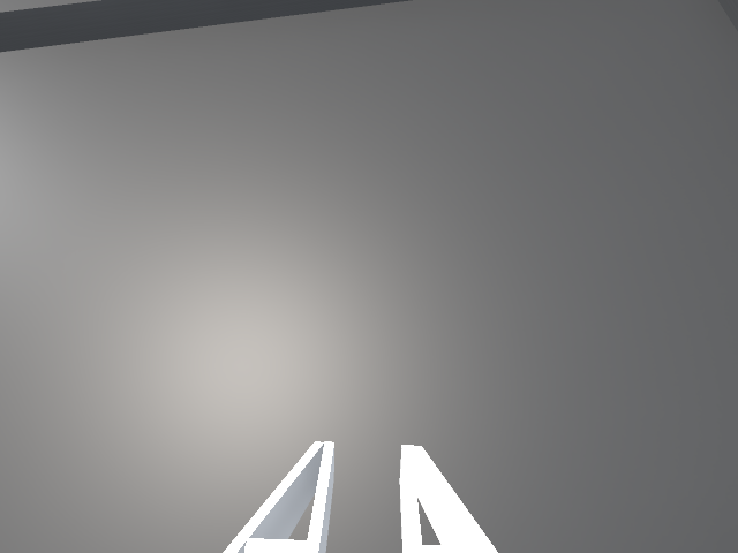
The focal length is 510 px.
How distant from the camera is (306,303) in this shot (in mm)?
120

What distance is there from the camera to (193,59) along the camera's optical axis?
0.146 metres

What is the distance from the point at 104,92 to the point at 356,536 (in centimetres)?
13.0

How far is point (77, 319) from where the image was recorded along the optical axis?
0.383ft

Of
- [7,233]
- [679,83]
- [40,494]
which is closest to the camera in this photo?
[40,494]

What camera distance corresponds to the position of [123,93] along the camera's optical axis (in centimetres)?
14.1

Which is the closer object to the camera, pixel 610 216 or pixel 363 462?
pixel 363 462

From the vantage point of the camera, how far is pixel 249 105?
14.1 centimetres

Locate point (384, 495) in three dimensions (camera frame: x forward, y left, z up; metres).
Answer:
(0.105, -0.003, -0.045)

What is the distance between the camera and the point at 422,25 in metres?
0.154

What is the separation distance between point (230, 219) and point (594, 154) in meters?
0.097

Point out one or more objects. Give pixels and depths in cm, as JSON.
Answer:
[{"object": "tray", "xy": [369, 269], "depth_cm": 12.3}]

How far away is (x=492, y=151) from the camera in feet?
0.450

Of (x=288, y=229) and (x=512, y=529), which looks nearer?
(x=512, y=529)

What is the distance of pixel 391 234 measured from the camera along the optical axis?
0.417 ft

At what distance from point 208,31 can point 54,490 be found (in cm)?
12.5

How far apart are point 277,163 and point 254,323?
4.4 centimetres

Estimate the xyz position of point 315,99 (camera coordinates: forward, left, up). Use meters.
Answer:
(0.142, 0.015, 0.049)
